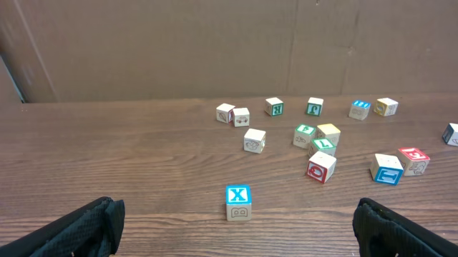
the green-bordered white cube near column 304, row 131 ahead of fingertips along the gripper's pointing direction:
286 mm
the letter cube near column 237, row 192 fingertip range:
190 mm
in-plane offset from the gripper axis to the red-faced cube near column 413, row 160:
265 mm to the right, 114 mm down
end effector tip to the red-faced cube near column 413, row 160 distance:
355 mm
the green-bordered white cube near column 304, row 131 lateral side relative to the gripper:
right
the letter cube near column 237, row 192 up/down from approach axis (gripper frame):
120 mm down
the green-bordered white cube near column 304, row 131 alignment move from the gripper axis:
128 mm to the right, 107 mm down
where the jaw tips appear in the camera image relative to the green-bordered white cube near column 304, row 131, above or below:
below
